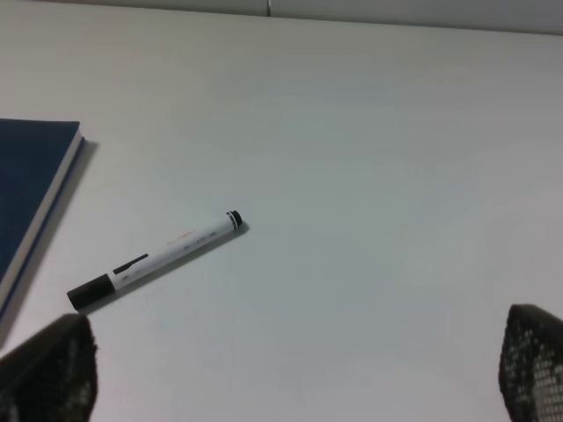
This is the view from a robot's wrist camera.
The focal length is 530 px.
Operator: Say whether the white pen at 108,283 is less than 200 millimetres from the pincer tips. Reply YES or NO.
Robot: NO
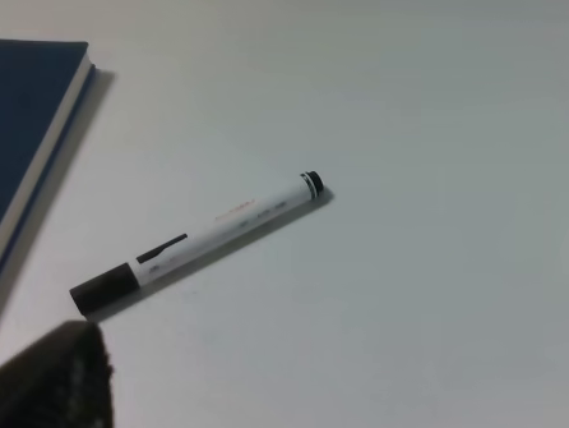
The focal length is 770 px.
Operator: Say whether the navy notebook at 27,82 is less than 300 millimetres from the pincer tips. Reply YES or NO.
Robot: NO
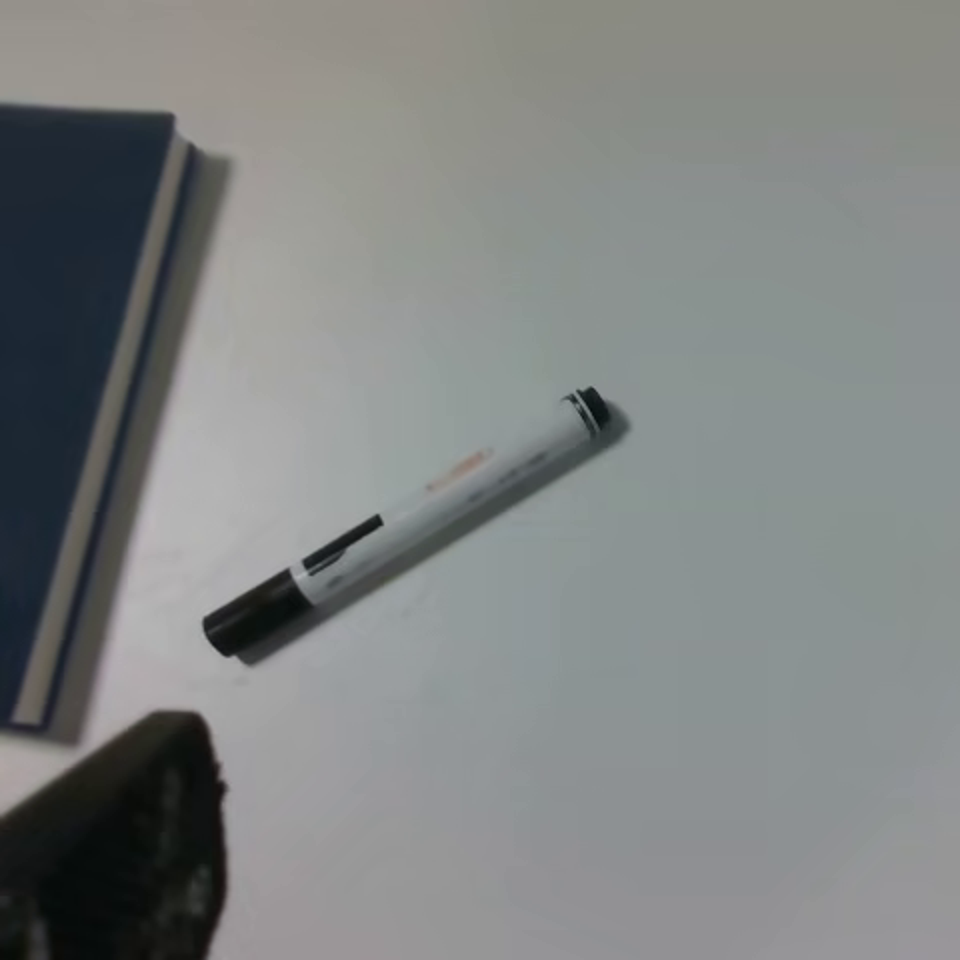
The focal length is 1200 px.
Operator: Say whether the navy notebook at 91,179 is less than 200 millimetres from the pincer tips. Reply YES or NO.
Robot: NO
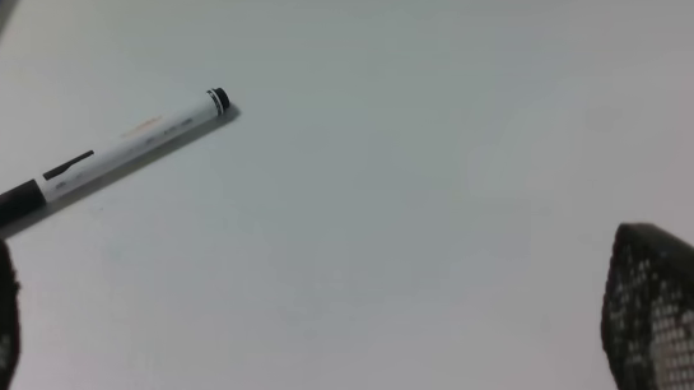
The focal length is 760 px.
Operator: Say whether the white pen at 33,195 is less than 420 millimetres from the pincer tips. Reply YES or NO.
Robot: YES
